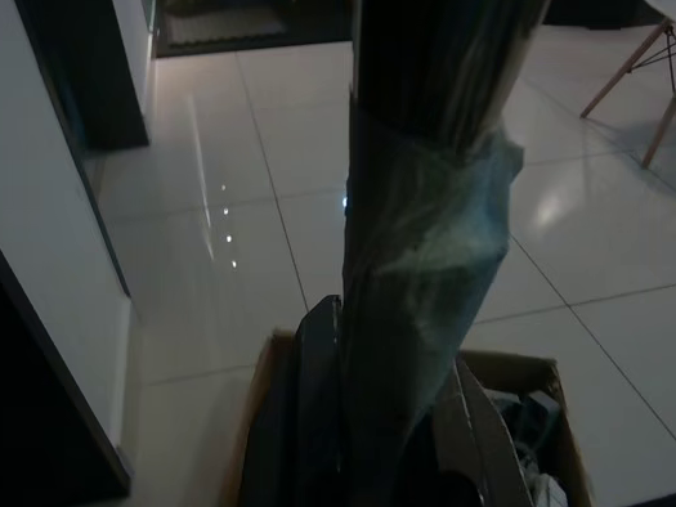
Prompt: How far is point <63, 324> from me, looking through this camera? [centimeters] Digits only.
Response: 61.2

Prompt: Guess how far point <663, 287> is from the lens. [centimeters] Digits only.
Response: 104.7

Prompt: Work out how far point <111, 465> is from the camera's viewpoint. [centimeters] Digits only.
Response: 70.7

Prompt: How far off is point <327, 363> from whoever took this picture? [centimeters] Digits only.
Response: 7.5

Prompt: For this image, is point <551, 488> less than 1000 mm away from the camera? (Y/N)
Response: Y

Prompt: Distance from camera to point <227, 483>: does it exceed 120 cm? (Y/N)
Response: N

